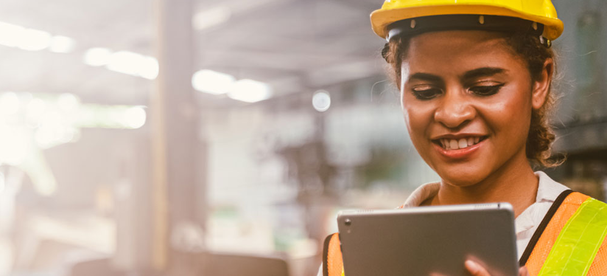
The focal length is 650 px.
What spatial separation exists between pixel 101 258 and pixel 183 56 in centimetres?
294

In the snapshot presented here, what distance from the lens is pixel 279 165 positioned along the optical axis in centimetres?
1605

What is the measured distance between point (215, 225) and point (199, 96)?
3.17 m

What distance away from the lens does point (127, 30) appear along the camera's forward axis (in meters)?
12.1

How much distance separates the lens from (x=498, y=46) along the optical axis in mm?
1237

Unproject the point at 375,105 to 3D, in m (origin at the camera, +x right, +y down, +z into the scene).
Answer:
(1.77, -0.80, 15.95)

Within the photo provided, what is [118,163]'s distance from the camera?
9817 millimetres

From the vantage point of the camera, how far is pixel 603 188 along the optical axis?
4.04 m

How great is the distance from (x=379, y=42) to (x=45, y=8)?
567 cm

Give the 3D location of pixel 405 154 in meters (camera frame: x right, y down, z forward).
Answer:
(2.43, 0.39, 15.46)

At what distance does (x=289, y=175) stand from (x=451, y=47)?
45.1 feet

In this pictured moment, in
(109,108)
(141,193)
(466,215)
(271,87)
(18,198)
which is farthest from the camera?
(271,87)

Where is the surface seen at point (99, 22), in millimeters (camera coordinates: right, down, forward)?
(-3668, -2075, 11665)

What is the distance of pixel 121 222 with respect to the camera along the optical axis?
24.1ft

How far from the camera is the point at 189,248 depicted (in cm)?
784

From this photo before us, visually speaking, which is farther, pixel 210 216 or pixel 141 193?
pixel 210 216

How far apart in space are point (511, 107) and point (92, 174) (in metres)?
12.0

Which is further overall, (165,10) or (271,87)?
(271,87)

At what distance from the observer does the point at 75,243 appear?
40.9ft

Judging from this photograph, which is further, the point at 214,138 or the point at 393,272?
the point at 214,138

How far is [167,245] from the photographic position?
748 centimetres

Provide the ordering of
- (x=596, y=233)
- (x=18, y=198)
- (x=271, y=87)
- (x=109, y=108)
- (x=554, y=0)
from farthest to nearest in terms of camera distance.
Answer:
(x=271, y=87) > (x=109, y=108) > (x=18, y=198) > (x=554, y=0) > (x=596, y=233)

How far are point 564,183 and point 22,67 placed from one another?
37.7 ft
